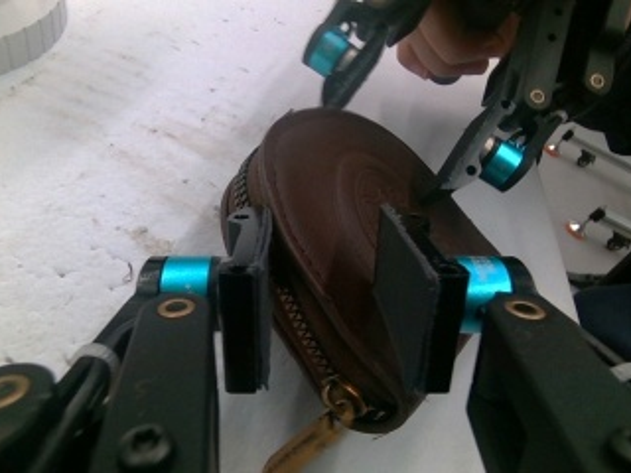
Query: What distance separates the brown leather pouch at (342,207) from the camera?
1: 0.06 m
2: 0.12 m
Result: 2
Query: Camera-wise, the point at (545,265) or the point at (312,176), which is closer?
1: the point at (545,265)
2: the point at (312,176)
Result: 2
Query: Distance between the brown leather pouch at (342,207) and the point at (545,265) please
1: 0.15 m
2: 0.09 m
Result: 1
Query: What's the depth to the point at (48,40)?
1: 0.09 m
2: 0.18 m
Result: 2
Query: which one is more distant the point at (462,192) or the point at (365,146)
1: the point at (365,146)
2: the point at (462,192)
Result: 2
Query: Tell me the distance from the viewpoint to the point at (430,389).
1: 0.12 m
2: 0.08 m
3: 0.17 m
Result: 2
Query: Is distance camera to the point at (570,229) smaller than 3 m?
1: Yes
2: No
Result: 1
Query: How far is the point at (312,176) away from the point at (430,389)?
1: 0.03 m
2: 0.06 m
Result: 2
